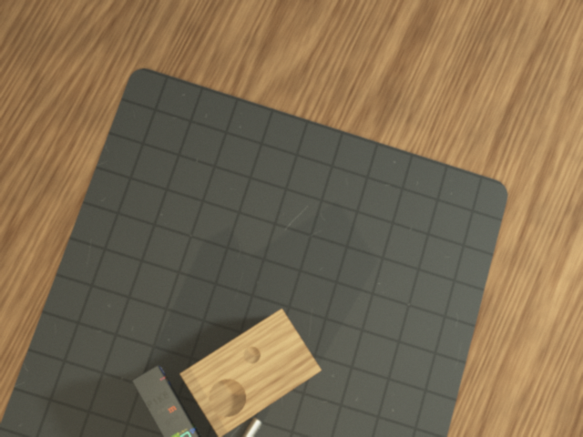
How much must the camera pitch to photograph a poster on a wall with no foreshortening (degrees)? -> 77 deg
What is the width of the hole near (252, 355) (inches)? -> 0.7 inches
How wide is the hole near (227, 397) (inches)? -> 1.4 inches
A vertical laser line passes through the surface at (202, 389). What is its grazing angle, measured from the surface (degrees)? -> 90 deg
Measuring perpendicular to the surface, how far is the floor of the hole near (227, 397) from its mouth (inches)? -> 0.5 inches
